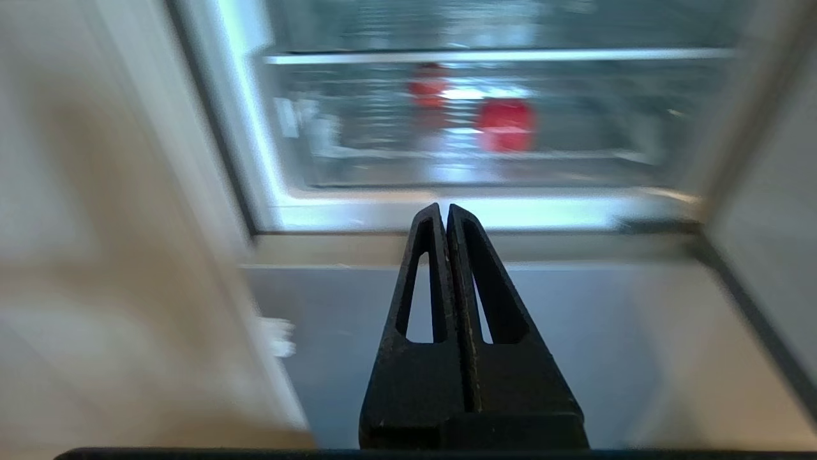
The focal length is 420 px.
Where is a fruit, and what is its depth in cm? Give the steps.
Pixel: (508, 124)
Edge pixels: (475, 125), (535, 125)
Size in the image = 535 - 475 = 60 px
Physical size ≈ 7.5 cm
Depth = focal length * physical size / size in the image = 420 * 7.5 / 60 = 52.5 cm
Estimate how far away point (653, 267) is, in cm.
49.0
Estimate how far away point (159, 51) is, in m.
0.426
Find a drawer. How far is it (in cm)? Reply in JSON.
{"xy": [383, 151], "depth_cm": 51.6}
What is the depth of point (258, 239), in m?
0.542
